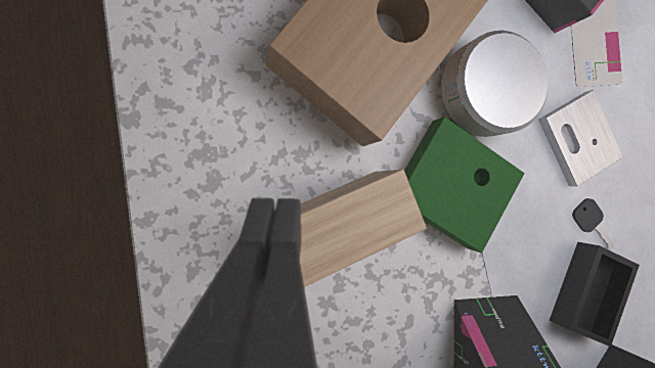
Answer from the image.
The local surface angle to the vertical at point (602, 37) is 90°.
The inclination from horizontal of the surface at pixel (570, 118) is 1°.
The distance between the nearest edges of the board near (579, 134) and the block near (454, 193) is 5.2 cm.
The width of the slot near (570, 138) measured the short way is 1.3 cm.
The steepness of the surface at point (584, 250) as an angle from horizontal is 90°.
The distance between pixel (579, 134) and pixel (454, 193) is 14.6 cm.
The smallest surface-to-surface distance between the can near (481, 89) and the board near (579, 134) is 2.1 cm.
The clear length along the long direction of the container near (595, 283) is 6.9 cm.
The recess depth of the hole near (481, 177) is 1.3 cm.
